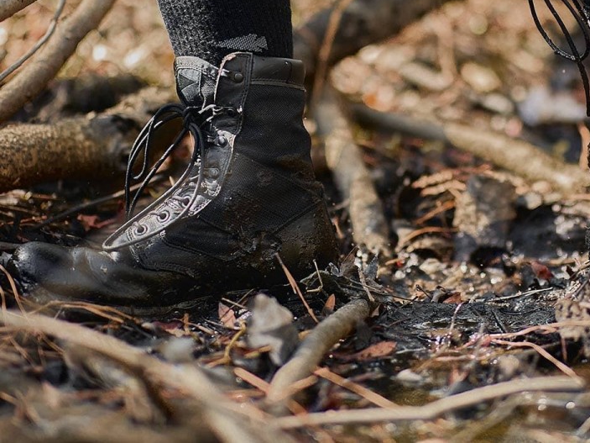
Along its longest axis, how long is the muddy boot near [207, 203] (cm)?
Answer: 31.1
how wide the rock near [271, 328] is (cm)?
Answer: 4.3
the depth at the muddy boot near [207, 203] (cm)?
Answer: 119.7
